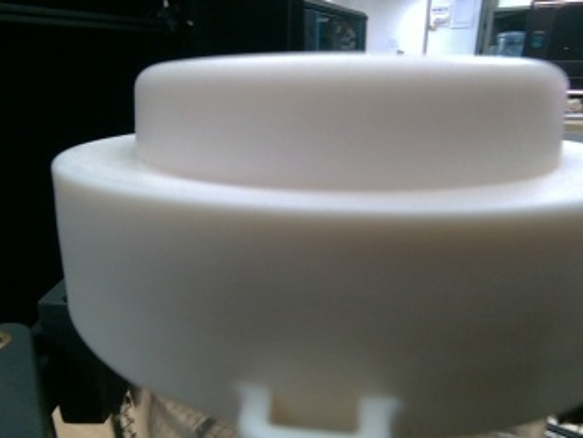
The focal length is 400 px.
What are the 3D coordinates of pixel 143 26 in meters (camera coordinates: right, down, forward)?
(-0.461, -0.597, 1.213)

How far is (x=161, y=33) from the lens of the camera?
130.8 cm

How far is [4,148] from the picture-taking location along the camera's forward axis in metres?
0.962

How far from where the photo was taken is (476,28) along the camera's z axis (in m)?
3.704

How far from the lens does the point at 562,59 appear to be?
1.517 metres

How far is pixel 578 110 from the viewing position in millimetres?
1412

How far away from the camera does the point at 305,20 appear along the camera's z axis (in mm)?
1341

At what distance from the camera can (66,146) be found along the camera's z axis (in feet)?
3.625

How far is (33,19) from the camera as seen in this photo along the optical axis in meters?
0.947

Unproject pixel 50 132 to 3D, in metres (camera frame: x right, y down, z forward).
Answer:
(-0.655, -0.235, 1.057)

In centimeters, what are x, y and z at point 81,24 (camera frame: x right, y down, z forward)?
(-56.3, -51.9, 104.1)

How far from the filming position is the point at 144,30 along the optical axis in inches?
48.65
